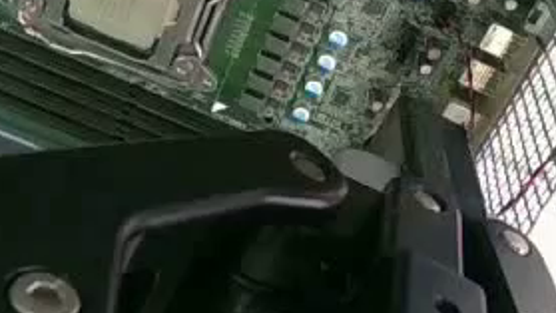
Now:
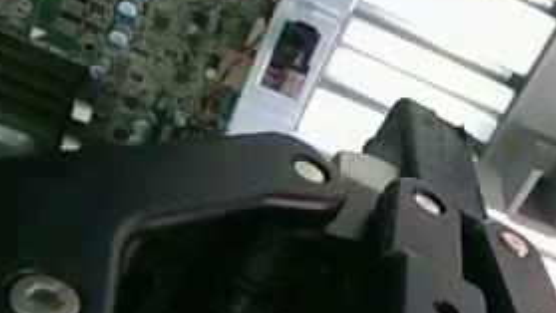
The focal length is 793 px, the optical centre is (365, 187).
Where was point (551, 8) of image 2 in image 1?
out of view
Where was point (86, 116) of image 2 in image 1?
hidden
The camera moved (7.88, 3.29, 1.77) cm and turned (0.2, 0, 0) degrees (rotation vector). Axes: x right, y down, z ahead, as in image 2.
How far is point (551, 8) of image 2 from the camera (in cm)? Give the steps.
Same point in image 1: out of view, so can't triangulate
Estimated depth ≈ 35.9 cm
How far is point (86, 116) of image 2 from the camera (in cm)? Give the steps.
Same point in image 1: hidden, so can't triangulate
Estimated depth ≈ 35.5 cm
